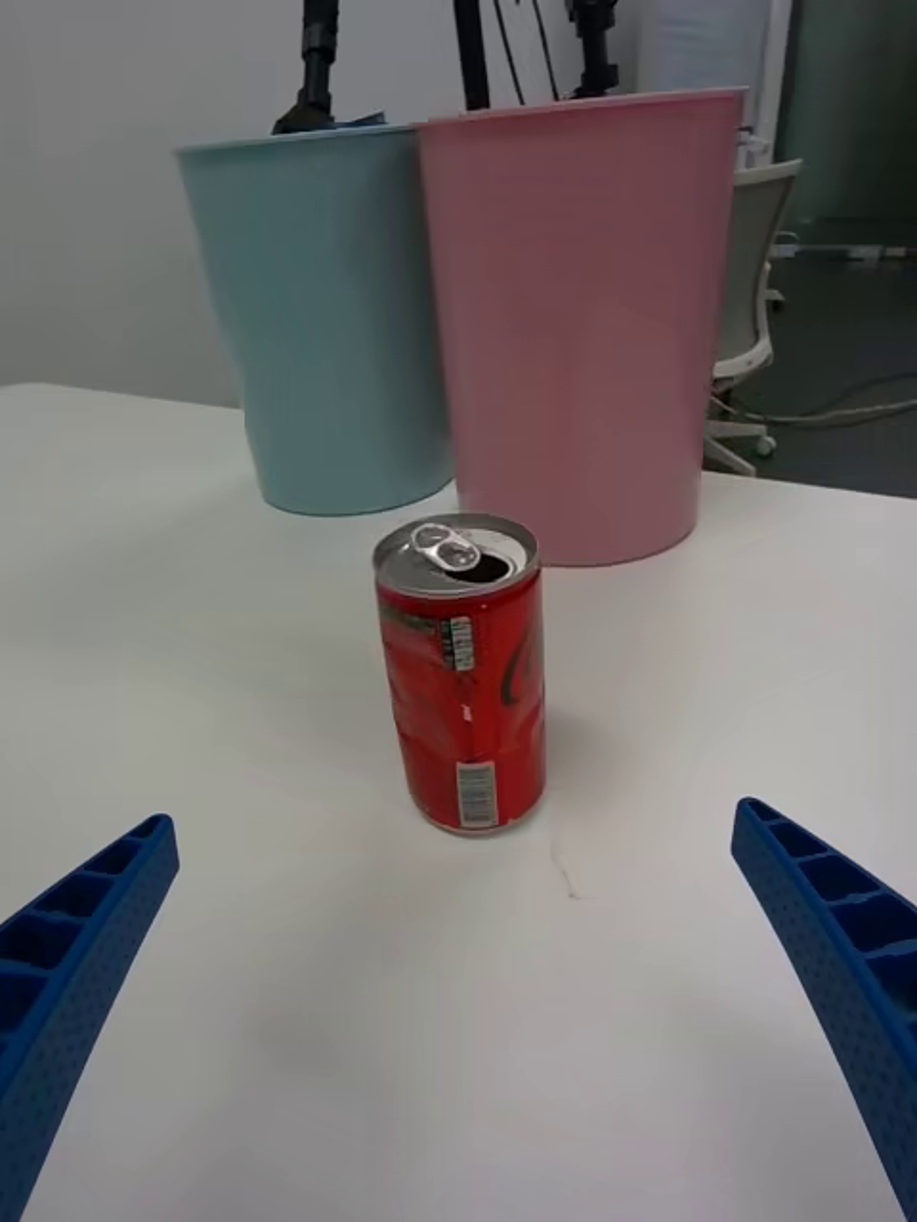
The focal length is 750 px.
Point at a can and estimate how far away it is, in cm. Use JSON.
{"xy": [461, 673], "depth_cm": 22.7}
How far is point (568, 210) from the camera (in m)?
0.325
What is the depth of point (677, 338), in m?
0.365
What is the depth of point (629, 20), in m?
3.085
